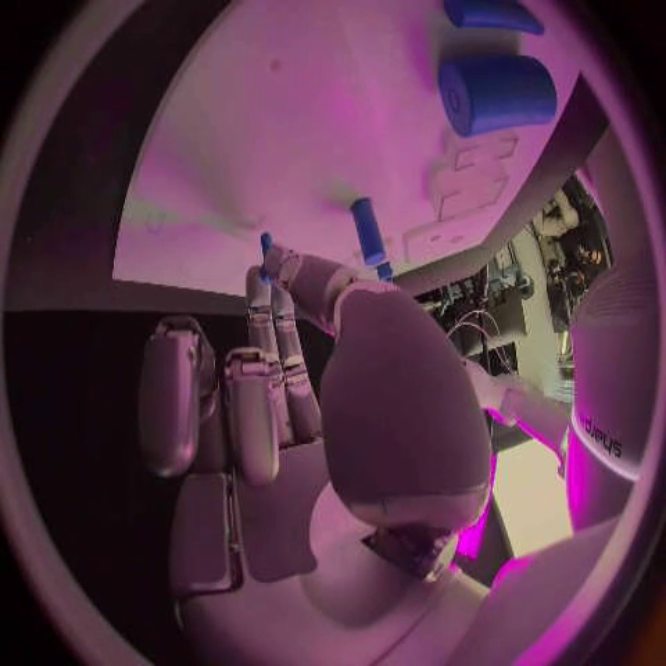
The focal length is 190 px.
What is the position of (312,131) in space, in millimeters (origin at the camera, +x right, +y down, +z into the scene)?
(-9, -85, 77)

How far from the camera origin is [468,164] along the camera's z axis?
0.093 m

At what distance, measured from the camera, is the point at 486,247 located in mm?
319

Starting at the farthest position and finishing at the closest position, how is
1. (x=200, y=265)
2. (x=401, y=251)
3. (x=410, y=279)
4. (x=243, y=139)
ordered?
1. (x=410, y=279)
2. (x=401, y=251)
3. (x=200, y=265)
4. (x=243, y=139)

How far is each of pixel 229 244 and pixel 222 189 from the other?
0.055 metres

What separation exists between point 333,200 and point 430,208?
0.360 ft

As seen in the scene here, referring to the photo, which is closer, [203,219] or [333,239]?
[203,219]

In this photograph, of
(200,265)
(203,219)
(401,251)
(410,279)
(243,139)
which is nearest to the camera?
(243,139)

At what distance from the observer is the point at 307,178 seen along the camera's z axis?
0.106 meters

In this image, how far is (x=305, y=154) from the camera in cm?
8.9

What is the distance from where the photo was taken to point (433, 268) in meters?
0.386

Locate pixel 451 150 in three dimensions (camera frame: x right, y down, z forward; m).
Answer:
(0.087, -0.103, 0.091)

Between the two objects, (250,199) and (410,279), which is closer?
(250,199)

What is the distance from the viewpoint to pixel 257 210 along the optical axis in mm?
118

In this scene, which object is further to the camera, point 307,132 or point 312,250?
point 312,250

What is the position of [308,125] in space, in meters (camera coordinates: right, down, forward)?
(-0.011, -0.085, 0.073)

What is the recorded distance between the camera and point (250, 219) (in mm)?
124

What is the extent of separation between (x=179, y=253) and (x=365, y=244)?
151 millimetres

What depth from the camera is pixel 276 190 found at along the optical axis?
0.108m

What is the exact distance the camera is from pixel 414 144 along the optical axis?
0.092m

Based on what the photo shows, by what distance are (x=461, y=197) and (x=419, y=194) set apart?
0.126 ft

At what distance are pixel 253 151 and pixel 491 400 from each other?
602mm

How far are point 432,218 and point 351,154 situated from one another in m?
0.133
